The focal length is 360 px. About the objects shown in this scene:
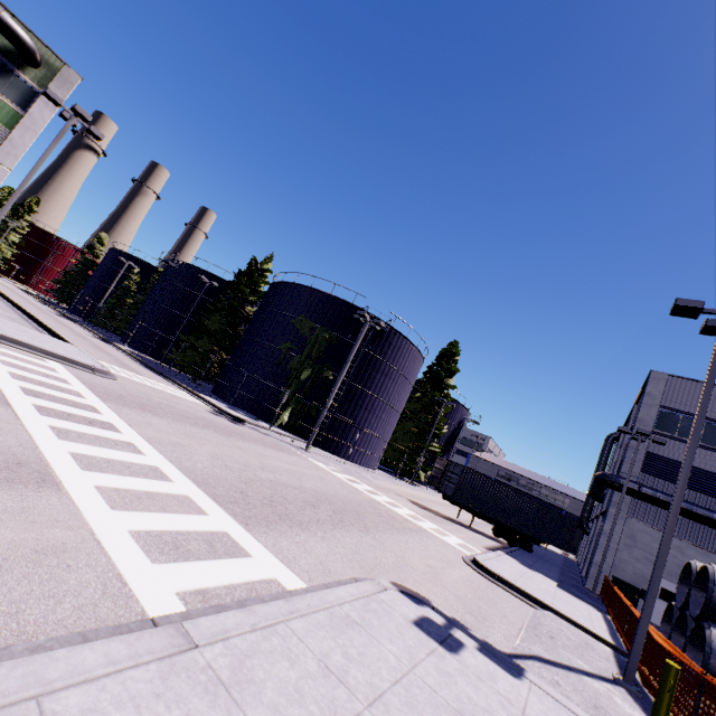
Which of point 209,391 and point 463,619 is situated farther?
point 209,391

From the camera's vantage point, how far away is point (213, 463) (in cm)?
1062

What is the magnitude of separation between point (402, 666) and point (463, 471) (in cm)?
2171

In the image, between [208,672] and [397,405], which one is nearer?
[208,672]

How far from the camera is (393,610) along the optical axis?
6.00 m

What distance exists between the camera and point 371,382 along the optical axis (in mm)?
31359

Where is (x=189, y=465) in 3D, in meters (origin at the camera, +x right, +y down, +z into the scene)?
(-4.40, 2.82, 9.36)

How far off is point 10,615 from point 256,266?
132 ft

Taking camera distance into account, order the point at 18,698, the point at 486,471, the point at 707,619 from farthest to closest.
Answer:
the point at 486,471 > the point at 707,619 > the point at 18,698

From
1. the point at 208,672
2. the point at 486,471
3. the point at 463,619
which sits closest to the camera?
the point at 208,672

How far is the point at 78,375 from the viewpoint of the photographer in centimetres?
1389

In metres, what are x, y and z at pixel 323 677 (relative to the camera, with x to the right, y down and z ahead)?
(-0.35, 3.29, 3.69)

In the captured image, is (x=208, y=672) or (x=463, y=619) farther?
(x=463, y=619)

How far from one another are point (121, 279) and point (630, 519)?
221 ft

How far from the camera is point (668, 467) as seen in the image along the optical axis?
22688 millimetres

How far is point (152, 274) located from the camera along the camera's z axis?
52938 mm

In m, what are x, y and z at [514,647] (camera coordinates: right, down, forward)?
(3.34, 6.20, 7.67)

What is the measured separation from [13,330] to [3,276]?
7287 centimetres

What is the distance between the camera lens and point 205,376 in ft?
125

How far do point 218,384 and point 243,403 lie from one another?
16.0ft

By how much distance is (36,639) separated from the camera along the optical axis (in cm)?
296

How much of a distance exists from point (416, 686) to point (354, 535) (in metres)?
6.14

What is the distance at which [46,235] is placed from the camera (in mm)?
74688
